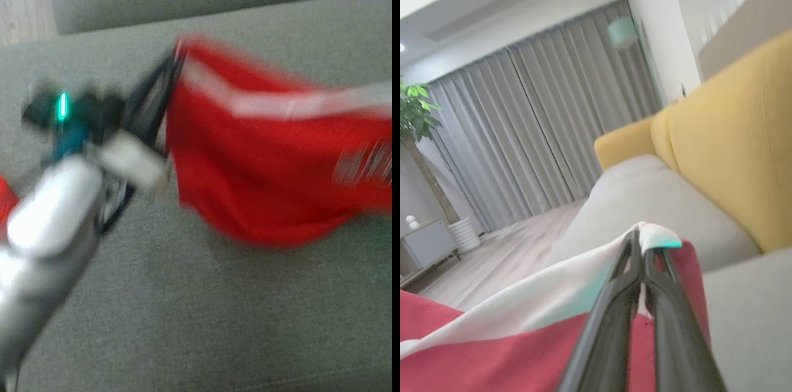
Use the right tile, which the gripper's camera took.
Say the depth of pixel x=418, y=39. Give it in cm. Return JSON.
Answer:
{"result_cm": 335.5}
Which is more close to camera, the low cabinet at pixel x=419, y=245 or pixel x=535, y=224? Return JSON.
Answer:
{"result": "low cabinet at pixel x=419, y=245"}
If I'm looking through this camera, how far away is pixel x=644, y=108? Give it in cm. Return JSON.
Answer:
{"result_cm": 362.0}
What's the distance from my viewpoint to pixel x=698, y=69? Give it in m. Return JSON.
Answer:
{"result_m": 1.621}
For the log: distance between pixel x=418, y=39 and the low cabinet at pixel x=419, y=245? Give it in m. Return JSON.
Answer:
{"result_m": 2.297}
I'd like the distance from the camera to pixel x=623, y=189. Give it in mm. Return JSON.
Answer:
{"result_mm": 1269}
